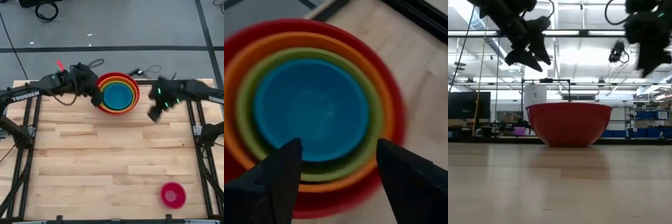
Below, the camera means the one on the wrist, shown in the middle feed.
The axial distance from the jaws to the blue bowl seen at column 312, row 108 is 19 centimeters.
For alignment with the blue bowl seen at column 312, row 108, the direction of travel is left.
